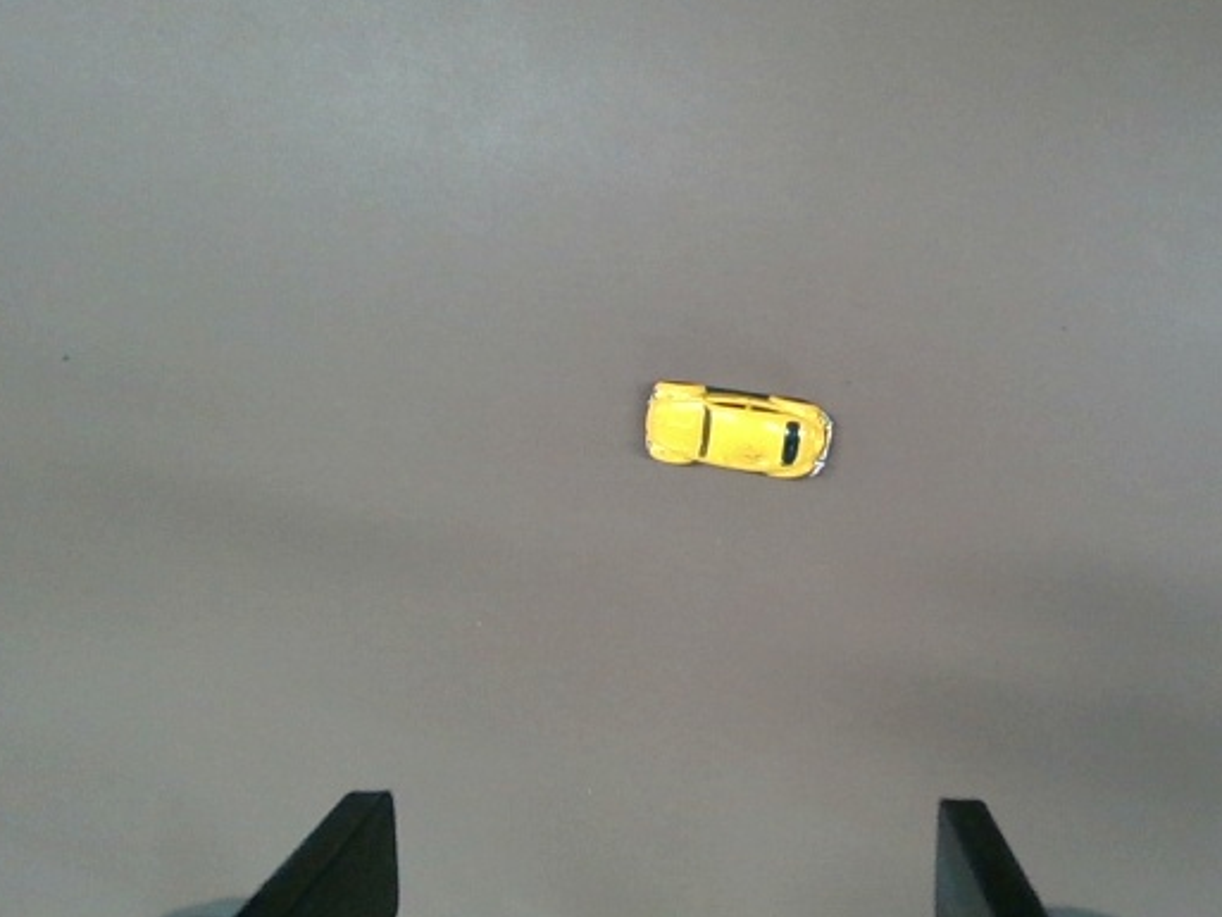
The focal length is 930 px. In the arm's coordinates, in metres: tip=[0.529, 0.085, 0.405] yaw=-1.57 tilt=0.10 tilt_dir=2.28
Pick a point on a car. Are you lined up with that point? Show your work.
Car: pixel (742, 429)
Where the gripper would land: (760, 467)
Error right in the picture ≈ -0.010 m
Error up in the picture ≈ 0.023 m
Picture right, in the arm's axes = (cos(yaw), sin(yaw)) = (cos(-1.57), sin(-1.57)) = (0.001, -1.000)
Picture up, in the arm's axes = (-sin(yaw), cos(yaw)) = (1.000, 0.001)
Move = error right × picture right + error up × picture up = -0.010 × (0.001, -1.000) + 0.023 × (1.000, 0.001) = (0.023, 0.010) m
Goal = tip + move = (0.529, 0.085) + (0.023, 0.010) = (0.552, 0.095) m
Distance to move = √(0.023² + 0.010²) = 0.025 m
Lined up (within 0.02 m)? 0.025 ≥ 0.02, so no
